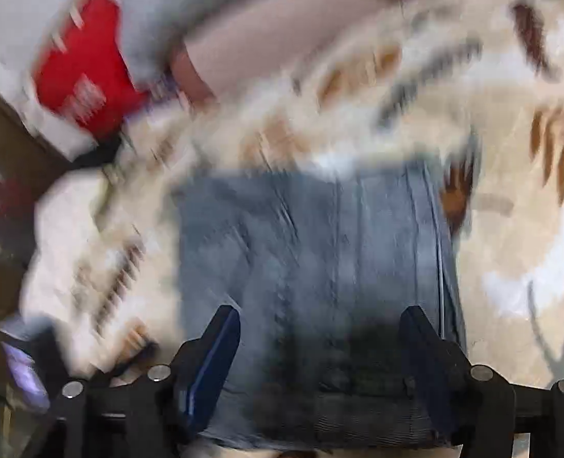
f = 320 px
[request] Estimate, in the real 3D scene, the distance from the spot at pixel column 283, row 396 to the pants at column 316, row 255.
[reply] 10.3 centimeters
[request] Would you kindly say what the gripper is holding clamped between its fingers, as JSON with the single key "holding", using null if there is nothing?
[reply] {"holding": null}
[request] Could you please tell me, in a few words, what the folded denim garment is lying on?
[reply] A leaf-patterned cloth
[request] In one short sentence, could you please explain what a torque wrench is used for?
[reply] A torque wrench is used to tighten a bolt or nut to a specific torque.
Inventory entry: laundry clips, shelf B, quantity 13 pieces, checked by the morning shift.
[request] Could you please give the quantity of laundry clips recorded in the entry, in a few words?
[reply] 13 pieces
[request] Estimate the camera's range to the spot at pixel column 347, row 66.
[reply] 43.4 centimeters
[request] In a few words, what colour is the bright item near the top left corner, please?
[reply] Red, with some white
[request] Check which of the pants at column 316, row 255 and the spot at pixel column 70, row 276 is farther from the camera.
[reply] The spot at pixel column 70, row 276
